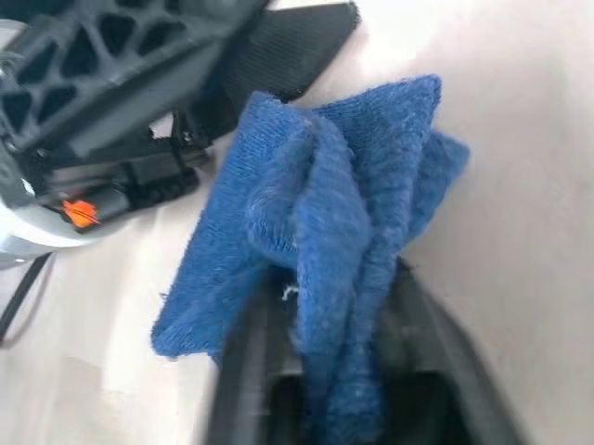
is pixel <122, 338> behind pixel <92, 202> depth-wise
A. Yes
B. No
-> A
What's the distance to pixel <538, 229> from the camera position?
A. 88 mm
B. 177 mm
C. 719 mm
D. 357 mm
-> A
The blue fabric near <316, 250> vs pixel <514, 73>: is the first one farther from the camera?
A. No
B. Yes
-> A
What is the depth value of pixel <167, 45>?
A. 73 mm
B. 156 mm
C. 334 mm
-> A
Tell me the distance between the camera and pixel <138, 287>.
A. 256 mm
B. 391 mm
C. 598 mm
D. 168 mm
-> D
At what distance from the camera does pixel <527, 70> appear?
A. 97 mm
B. 68 mm
-> A
What distance separates pixel <514, 73> from the blue fabric near <316, 250>?
A. 46 mm
B. 143 mm
C. 26 mm
D. 81 mm
-> D
